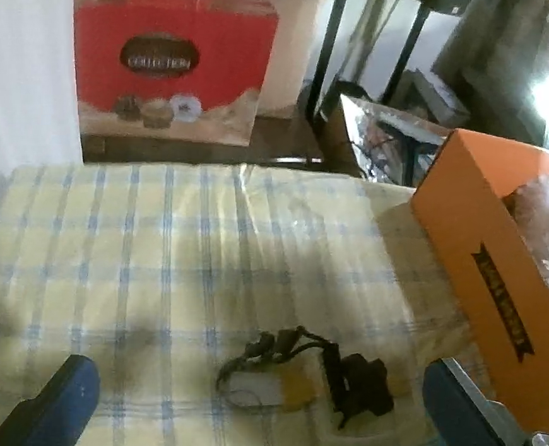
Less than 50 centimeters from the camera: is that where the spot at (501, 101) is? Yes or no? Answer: no
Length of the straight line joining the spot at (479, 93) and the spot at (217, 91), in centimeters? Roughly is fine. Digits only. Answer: 67
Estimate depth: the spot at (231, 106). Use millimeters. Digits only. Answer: 594
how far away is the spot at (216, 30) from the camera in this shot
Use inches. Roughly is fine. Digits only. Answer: 19
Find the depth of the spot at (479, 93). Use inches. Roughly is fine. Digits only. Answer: 33
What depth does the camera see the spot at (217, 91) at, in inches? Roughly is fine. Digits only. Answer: 22
